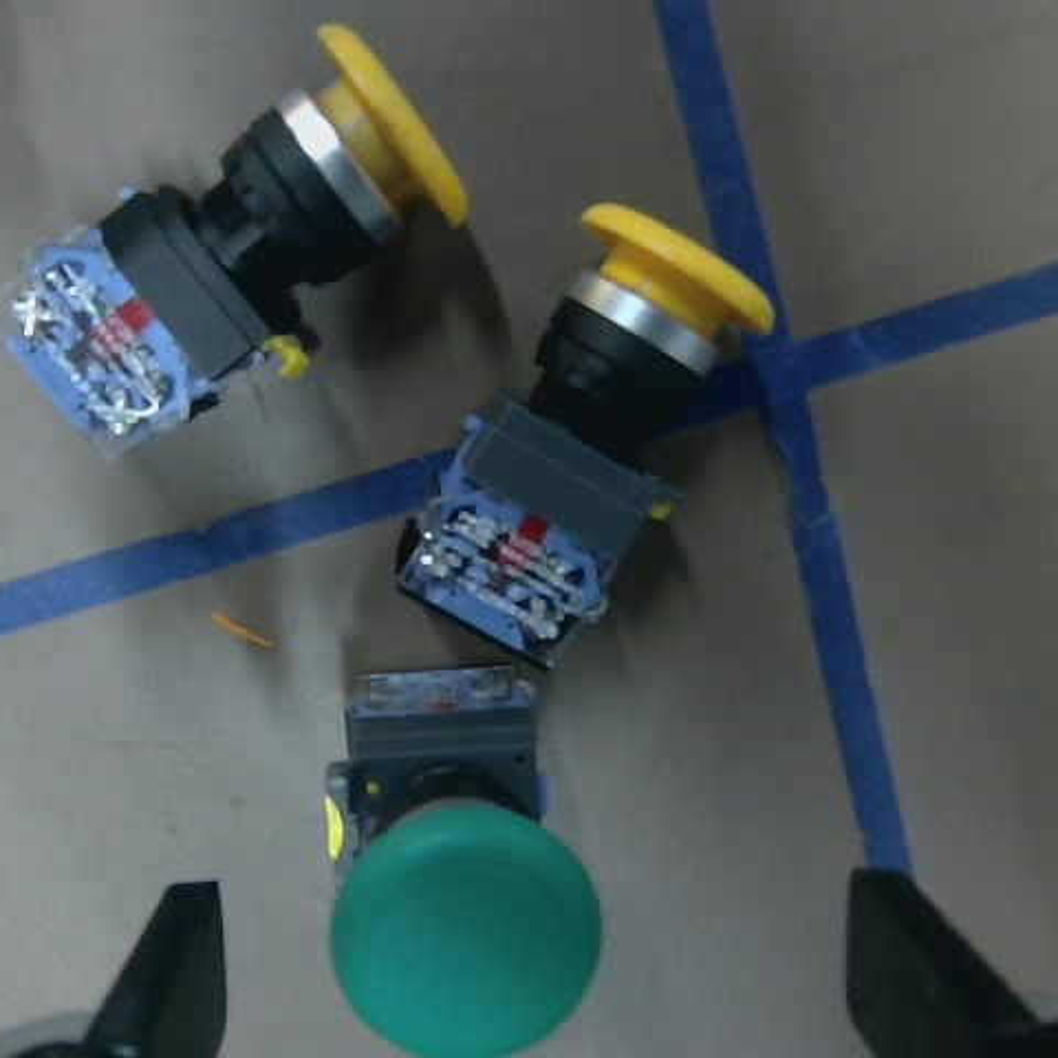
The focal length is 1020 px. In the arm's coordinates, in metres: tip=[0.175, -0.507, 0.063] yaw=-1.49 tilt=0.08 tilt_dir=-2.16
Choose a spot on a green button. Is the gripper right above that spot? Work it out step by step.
Green button: pixel (468, 924)
Where the gripper would land: (526, 899)
Error right in the image: about -0.011 m
Error up in the image: about 0.006 m, ignoring height (the point only appears below the landing spot because of the viewpoint)
Image right, in the arm's axes = (cos(yaw), sin(yaw)) = (cos(-1.49), sin(-1.49)) = (0.081, -0.997)
Image up, in the arm's axes = (-sin(yaw), cos(yaw)) = (0.997, 0.081)
Move = error right * image right + error up * image up = -0.011 * (0.081, -0.997) + 0.006 * (0.997, 0.081) = (0.005, 0.011) m
Goal = tip + move = (0.175, -0.507) + (0.005, 0.011) = (0.180, -0.496) m
Distance to move = sqrt(0.005^2 + 0.011^2) = 0.012 m
Lined up (within 0.02 m)? 0.012 < 0.02, so yes
